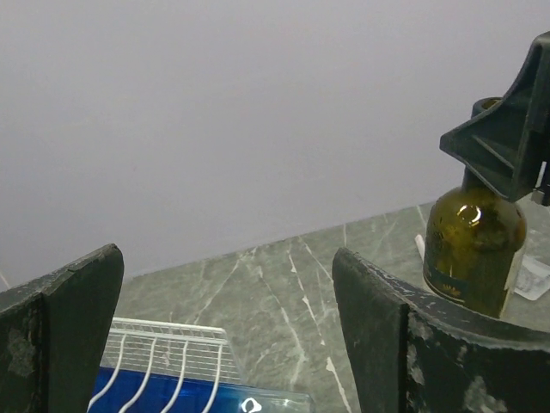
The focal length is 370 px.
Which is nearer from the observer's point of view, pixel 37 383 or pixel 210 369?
pixel 37 383

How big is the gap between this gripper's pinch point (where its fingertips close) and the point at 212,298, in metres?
0.506

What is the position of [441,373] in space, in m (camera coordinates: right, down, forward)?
(0.031, 0.032, 0.073)

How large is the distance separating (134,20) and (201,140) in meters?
0.201

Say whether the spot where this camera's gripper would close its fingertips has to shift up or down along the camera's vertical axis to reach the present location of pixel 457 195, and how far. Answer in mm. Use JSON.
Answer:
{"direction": "up", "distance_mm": 27}

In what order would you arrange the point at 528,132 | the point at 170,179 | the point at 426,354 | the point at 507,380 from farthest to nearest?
the point at 170,179
the point at 528,132
the point at 426,354
the point at 507,380

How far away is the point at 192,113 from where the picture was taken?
1.931ft

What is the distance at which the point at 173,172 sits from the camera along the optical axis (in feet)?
2.062

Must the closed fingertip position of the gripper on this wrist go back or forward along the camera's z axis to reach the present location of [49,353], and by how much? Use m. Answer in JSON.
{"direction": "back", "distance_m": 0.063}

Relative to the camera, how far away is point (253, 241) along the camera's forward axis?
0.725 meters

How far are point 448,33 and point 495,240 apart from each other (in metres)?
0.451

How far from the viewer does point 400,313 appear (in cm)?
8.9

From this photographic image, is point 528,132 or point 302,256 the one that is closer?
point 528,132

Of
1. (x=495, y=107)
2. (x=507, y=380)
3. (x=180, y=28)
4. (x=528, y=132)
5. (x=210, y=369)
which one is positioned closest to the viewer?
(x=507, y=380)

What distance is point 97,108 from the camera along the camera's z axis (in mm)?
555

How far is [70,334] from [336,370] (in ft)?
1.473

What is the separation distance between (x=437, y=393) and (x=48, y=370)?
3.43 inches

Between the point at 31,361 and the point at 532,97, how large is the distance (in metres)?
0.251

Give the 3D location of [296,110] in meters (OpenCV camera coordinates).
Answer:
(0.035, -0.159, 0.621)

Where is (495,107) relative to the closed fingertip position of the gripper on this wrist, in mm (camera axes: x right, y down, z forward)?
(156, -80, 94)

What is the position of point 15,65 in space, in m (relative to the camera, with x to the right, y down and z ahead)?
(-0.378, -0.205, 0.504)

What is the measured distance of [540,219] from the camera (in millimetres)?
671

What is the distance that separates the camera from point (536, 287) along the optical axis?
0.549 metres

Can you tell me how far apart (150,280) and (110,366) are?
277 millimetres

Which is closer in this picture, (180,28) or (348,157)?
(180,28)

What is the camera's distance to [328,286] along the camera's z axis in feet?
2.001

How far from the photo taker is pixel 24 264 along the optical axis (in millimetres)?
653
